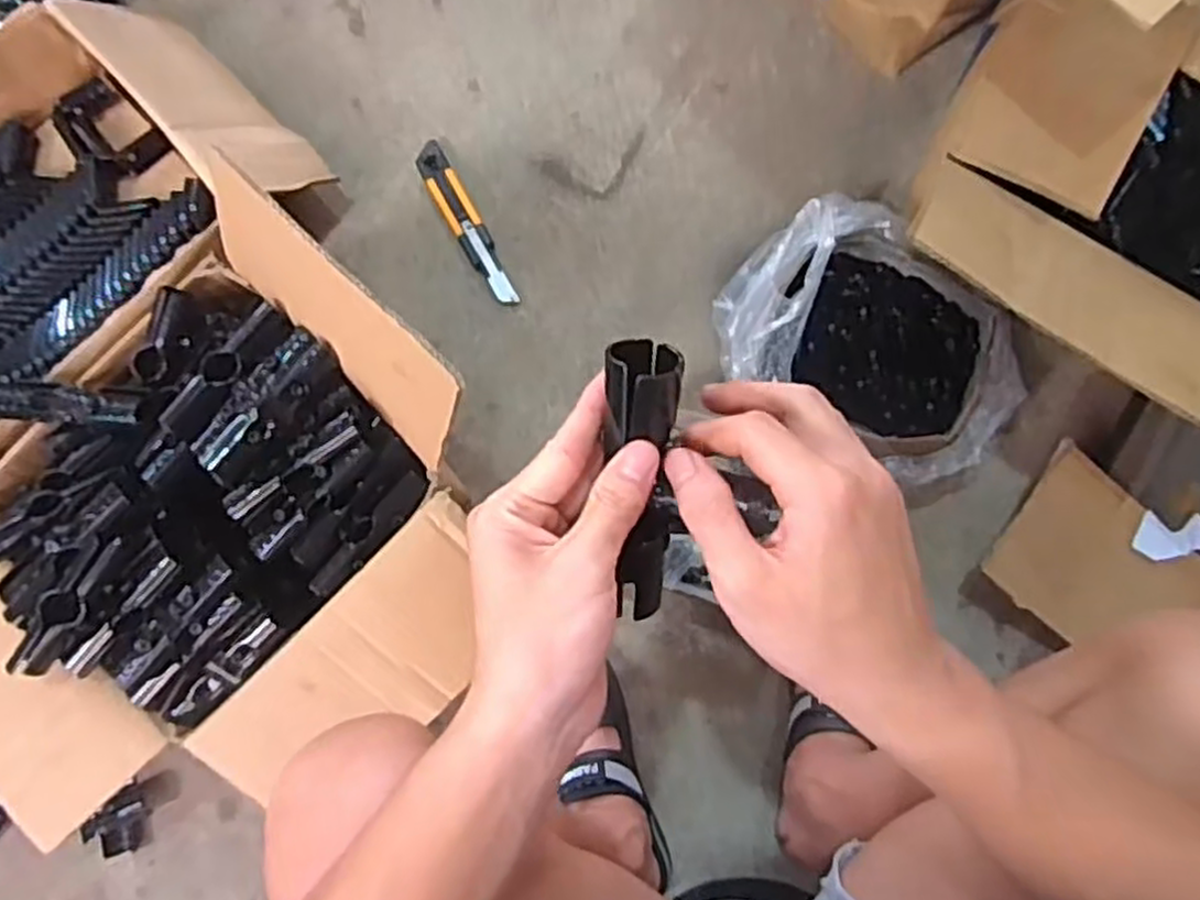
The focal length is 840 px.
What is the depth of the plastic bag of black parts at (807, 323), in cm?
76.3
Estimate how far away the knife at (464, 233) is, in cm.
85.0
